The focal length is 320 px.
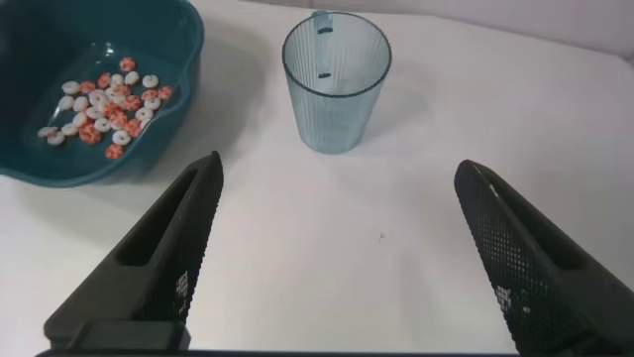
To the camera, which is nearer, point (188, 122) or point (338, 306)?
point (338, 306)

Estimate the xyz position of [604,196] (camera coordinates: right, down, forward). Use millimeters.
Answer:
(294, 15, 322)

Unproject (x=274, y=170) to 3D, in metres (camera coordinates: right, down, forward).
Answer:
(-0.041, -0.012, 0.332)

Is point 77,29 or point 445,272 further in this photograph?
point 77,29

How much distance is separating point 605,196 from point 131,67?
529mm

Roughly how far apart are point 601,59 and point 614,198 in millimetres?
186

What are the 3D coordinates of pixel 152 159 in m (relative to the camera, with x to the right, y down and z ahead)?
(-0.154, -0.022, 0.303)

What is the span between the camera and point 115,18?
348mm

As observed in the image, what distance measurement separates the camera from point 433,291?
28.9cm

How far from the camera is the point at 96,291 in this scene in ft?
0.233

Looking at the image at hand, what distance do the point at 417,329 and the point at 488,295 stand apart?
0.241 feet

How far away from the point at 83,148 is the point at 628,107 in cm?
60.0

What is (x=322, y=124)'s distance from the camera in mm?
285

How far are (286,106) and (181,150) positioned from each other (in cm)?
12.3

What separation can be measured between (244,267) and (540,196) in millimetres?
301

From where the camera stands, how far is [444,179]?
0.328 metres

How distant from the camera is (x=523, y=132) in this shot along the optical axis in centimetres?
35.0

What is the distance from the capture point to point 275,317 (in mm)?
279

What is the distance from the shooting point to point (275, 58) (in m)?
0.387

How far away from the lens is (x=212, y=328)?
276 millimetres

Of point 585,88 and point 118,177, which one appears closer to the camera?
point 118,177
